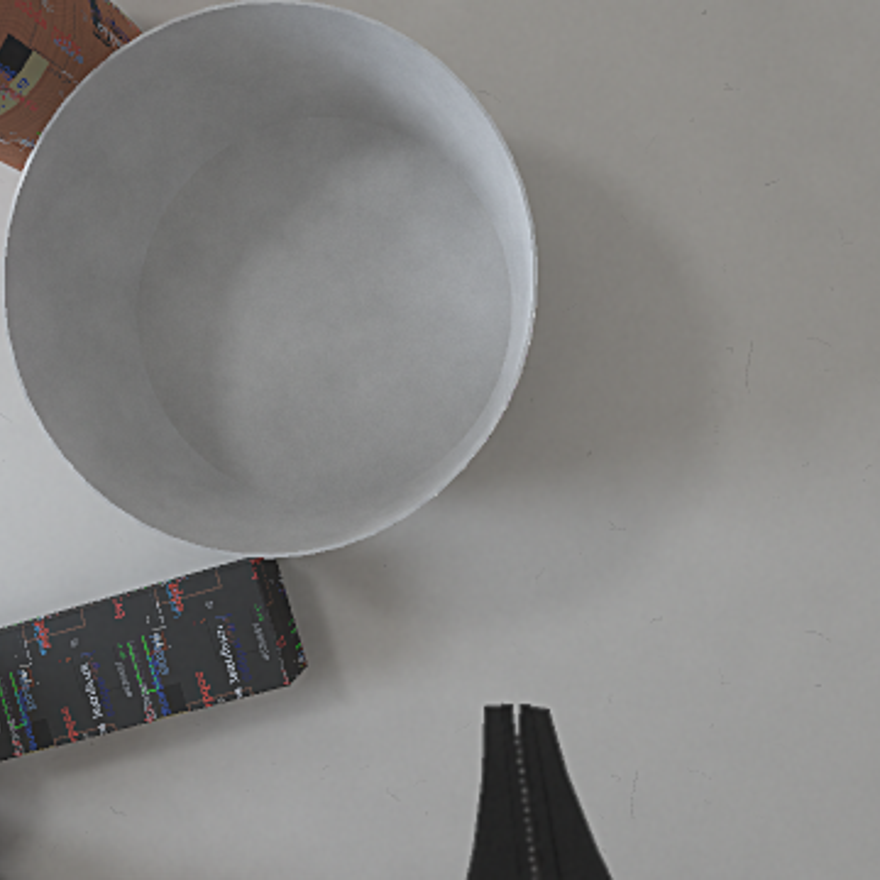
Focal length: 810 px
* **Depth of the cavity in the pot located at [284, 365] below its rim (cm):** 7
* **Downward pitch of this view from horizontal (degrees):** 83
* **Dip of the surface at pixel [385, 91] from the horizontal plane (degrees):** 81
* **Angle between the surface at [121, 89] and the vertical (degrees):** 1
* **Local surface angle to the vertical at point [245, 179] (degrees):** 90
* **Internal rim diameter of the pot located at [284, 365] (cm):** 17
